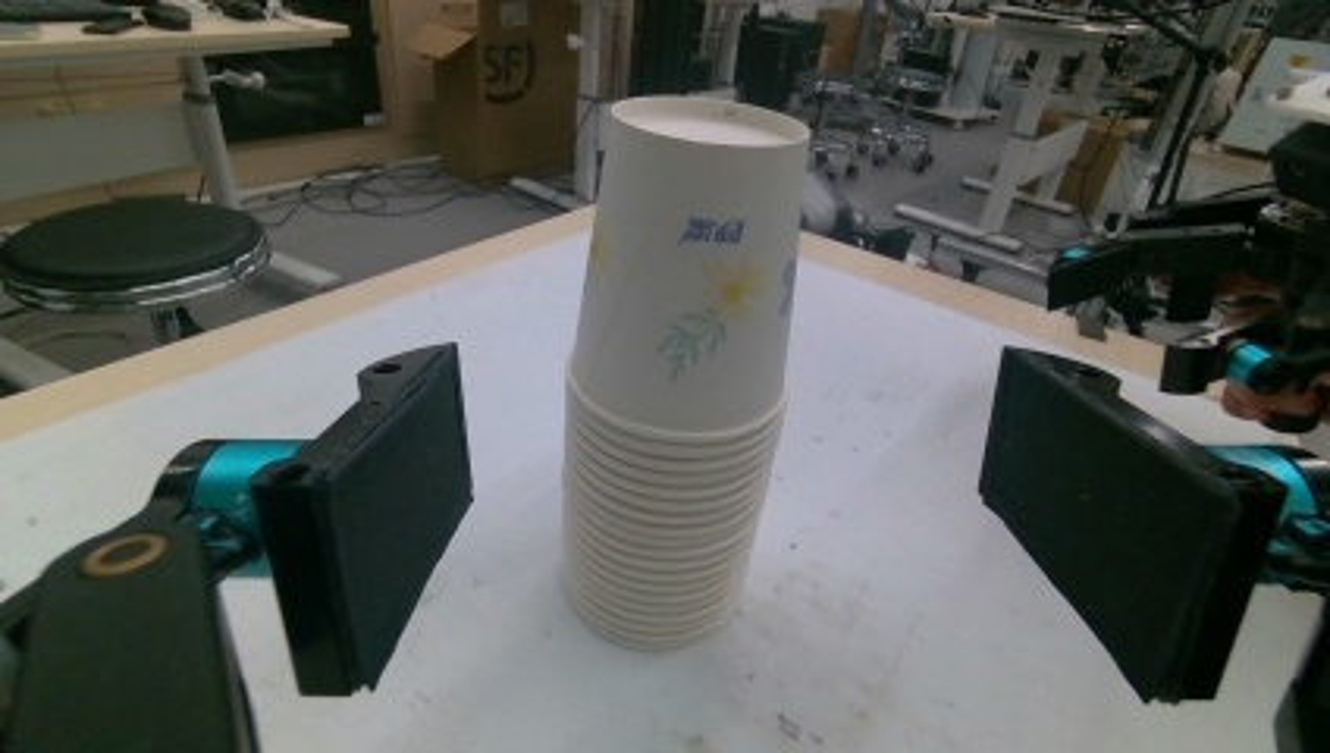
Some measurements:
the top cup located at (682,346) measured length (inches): 3.6
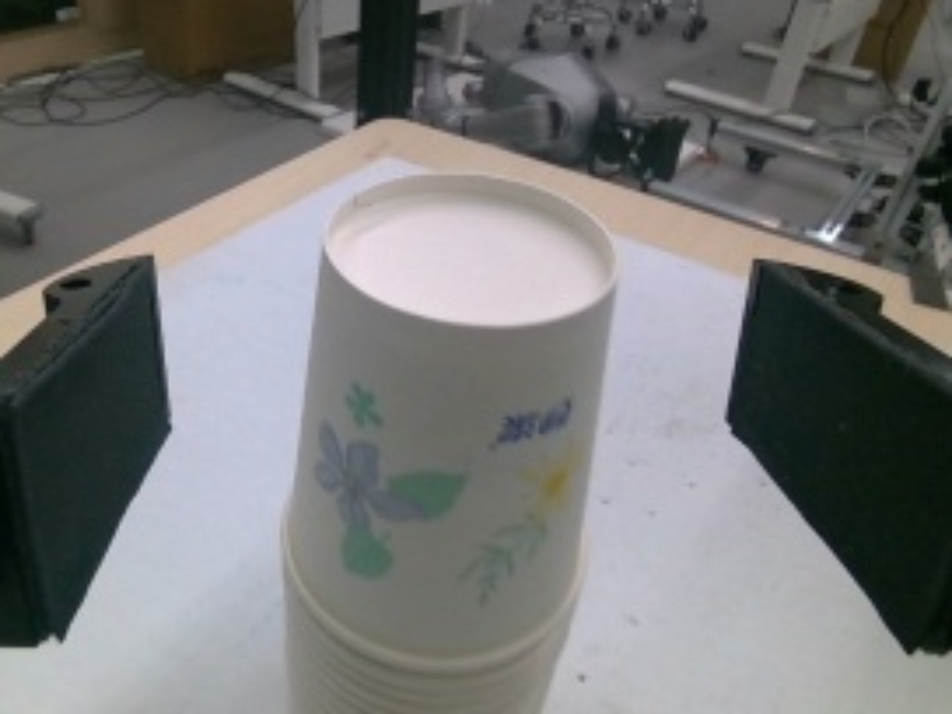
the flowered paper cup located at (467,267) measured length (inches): 3.9
